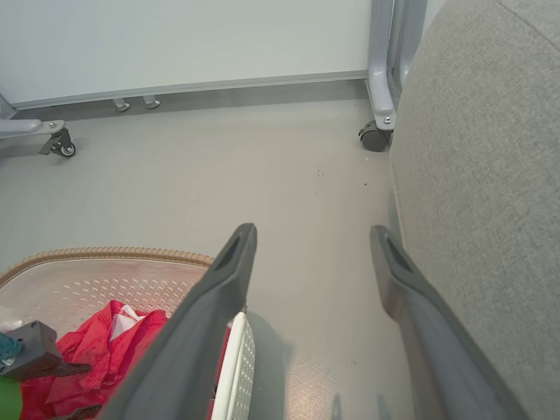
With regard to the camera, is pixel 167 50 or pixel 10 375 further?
pixel 167 50

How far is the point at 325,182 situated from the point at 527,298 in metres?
0.43

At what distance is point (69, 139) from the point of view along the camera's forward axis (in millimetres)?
697

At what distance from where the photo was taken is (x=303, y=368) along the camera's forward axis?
0.35 metres

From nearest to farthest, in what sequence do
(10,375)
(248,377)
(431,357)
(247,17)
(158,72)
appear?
(431,357) → (10,375) → (248,377) → (247,17) → (158,72)

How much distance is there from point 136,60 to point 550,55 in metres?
0.75

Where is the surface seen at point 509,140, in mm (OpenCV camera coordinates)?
(122, -37, 141)

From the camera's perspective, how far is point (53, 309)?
14.30 inches

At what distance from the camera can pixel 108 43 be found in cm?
63.7

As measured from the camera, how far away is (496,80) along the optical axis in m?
0.16

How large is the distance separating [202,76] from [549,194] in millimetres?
712

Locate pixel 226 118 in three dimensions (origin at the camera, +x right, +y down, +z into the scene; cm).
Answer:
(-13.2, -22.7, 72.0)

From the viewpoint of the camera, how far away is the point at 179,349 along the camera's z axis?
0.218 ft

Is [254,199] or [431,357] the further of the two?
[254,199]

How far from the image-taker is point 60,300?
1.192 ft

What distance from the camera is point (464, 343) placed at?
6.0 centimetres

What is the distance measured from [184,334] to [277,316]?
1.147 feet
